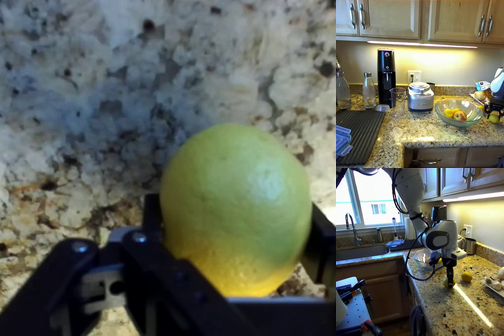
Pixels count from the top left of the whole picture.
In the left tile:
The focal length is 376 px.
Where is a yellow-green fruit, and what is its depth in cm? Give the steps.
Pixel: (235, 204)
Opposite edges: (173, 155), (299, 258)
Span in the image = √((299 − 173)² + (258 − 155)²) = 163 px
Actual span ≈ 5.8 cm
Depth = focal length × actual span / span in the image = 376 × 5.8 / 163 = 13.4 cm
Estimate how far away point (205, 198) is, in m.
0.12
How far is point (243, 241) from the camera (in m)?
0.12
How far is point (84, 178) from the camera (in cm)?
18.0
